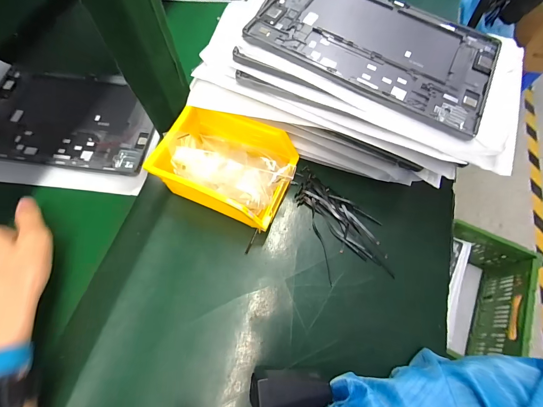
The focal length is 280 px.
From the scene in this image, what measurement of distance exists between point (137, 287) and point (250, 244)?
0.438ft

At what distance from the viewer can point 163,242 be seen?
1.074 feet

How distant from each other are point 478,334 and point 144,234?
1065 mm

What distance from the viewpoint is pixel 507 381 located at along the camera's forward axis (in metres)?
0.234

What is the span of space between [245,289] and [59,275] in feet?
0.705

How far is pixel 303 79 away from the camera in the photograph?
291 millimetres

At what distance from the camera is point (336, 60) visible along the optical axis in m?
0.297

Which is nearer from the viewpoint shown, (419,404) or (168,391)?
(419,404)

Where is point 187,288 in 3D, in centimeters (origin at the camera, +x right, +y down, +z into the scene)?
(-9.4, 9.6, 31.2)

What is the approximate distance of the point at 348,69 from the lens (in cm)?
29.3

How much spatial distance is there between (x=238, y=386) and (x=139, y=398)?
9.3cm

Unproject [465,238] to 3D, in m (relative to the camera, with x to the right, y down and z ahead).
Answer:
(0.623, 0.111, 0.896)

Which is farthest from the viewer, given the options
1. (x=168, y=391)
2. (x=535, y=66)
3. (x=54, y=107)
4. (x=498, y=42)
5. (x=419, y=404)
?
(x=535, y=66)

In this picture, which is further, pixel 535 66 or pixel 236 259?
pixel 535 66

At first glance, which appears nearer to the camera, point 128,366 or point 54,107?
point 128,366

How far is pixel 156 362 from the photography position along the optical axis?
28.1 centimetres

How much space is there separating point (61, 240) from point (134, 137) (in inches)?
6.34

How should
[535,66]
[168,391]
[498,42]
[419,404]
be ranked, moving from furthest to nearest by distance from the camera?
[535,66] > [498,42] > [168,391] > [419,404]

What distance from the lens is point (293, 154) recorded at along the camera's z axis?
336 mm

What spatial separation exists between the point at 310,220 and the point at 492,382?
8.68 inches

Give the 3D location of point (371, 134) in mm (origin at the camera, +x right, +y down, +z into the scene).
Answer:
(104, -72, 290)

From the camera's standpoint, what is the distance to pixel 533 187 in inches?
45.75

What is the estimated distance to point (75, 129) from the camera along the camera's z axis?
39.8cm
